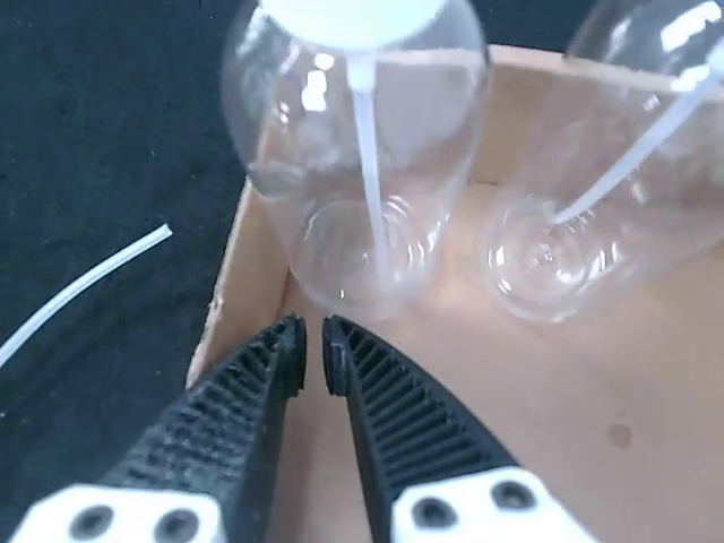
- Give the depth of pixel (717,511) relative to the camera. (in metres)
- 0.144 m.
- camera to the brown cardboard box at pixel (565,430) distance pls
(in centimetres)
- 15.4 cm.
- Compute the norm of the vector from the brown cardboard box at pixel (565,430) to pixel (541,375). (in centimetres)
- 1.7 cm.
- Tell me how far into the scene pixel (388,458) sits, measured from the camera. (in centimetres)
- 8.7 cm.
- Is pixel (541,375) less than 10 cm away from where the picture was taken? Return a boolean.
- False
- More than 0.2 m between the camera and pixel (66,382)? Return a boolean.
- False
